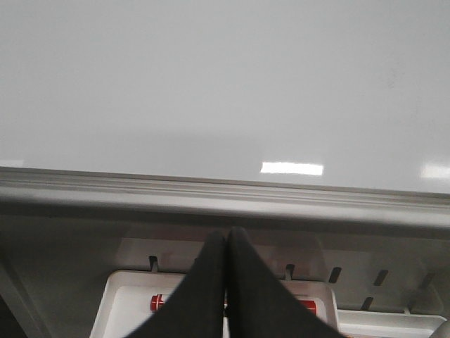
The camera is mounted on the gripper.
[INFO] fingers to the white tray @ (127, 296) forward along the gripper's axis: 14.3cm
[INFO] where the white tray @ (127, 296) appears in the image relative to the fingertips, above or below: below
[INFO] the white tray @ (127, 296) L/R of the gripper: left
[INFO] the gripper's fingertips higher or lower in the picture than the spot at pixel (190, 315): higher
